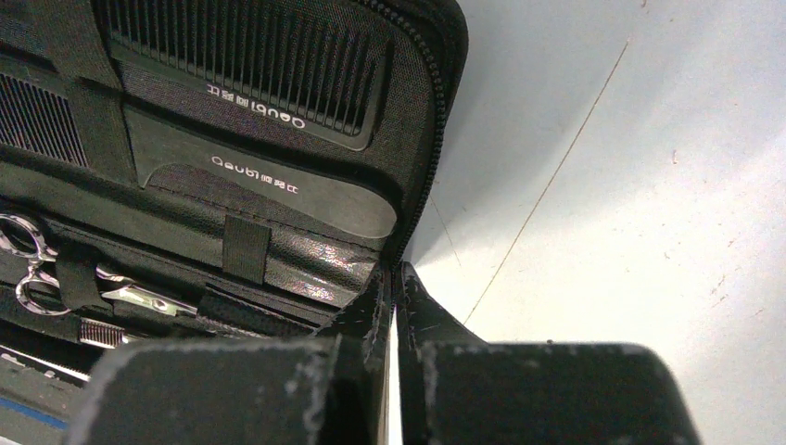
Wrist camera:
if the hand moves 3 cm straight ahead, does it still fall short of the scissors No.
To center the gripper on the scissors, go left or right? Left.
